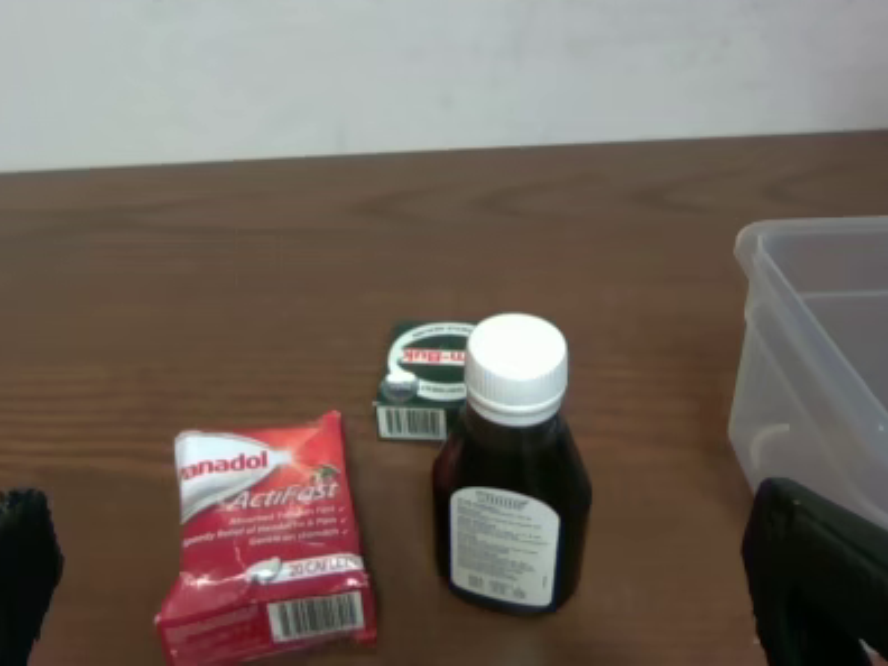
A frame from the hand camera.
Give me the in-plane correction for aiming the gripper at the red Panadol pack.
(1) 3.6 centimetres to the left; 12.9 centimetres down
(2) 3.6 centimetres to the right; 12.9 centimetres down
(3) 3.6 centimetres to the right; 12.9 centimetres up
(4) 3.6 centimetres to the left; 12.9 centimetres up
1
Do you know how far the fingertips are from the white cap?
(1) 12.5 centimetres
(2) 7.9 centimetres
1
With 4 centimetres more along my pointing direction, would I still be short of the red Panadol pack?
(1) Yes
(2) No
1
